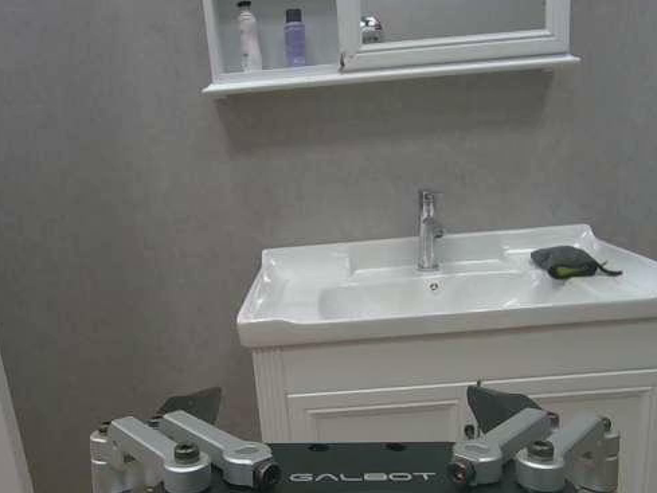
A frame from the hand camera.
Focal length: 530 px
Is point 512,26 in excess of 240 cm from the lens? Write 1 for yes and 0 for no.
0
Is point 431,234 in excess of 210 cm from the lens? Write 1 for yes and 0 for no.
0
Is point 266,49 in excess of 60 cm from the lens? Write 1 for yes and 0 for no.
1
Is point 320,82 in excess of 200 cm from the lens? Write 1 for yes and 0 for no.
0
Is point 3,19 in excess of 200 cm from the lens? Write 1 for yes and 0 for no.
0
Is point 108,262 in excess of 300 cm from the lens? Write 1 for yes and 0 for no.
0
